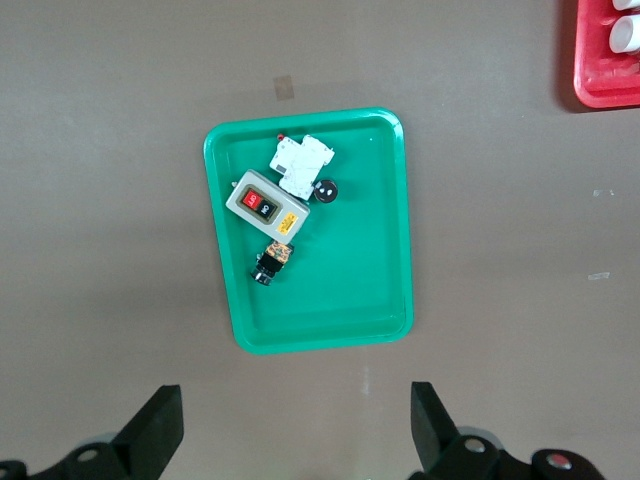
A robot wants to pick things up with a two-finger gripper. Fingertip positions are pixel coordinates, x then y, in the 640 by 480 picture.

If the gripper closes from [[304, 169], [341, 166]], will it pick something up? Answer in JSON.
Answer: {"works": false, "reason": "slips"}

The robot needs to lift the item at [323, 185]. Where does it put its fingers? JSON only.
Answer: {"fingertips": [[306, 192], [343, 185]]}

